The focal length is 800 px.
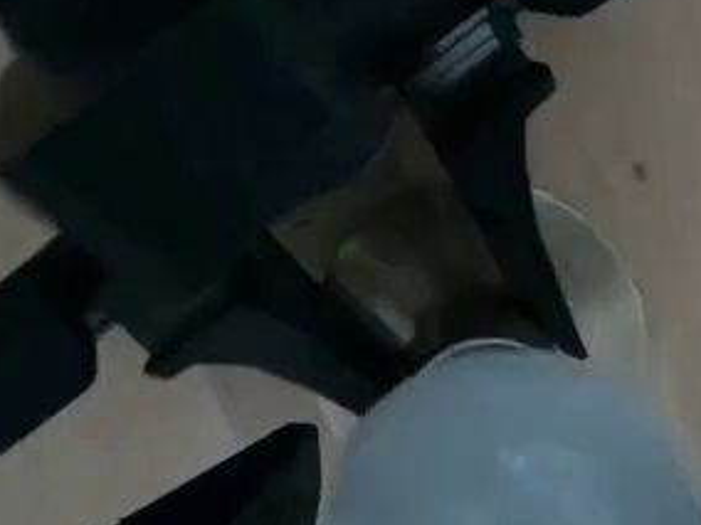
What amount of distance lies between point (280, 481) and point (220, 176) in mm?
44

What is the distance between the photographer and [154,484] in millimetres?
263

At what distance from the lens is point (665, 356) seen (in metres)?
0.24

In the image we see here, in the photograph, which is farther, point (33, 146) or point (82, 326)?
point (82, 326)

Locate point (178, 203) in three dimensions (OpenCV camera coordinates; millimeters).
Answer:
(-23, -8, 114)

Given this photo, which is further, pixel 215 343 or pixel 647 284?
pixel 647 284

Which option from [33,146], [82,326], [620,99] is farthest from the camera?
[620,99]

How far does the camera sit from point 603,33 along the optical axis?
228 mm

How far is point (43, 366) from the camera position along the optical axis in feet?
0.58

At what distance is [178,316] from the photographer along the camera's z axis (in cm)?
18.0

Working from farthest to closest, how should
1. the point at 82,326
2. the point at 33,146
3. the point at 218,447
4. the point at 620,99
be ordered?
the point at 218,447, the point at 620,99, the point at 82,326, the point at 33,146

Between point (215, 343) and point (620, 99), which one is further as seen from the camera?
point (620, 99)

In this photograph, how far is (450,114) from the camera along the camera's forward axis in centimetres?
17.3

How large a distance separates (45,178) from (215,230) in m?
0.02

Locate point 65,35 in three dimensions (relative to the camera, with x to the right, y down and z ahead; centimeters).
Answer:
(-3.4, -2.7, 10.5)

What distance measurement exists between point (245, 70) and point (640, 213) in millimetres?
162

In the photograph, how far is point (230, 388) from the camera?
255 mm

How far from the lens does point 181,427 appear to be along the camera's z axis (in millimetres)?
259

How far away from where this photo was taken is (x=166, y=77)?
0.350 ft

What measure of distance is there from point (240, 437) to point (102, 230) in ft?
0.51

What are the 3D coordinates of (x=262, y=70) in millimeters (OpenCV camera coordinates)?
(-11, -25, 108)

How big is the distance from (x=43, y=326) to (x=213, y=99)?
0.282 feet
